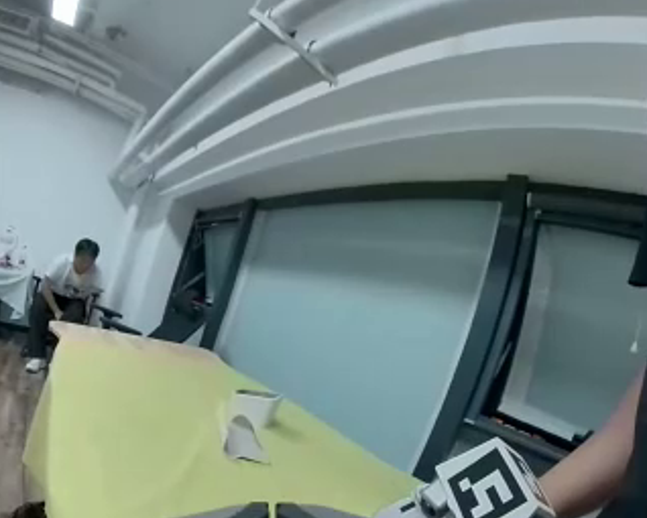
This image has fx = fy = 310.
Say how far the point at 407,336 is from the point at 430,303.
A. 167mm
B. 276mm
A.
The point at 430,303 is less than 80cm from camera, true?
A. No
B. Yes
A.
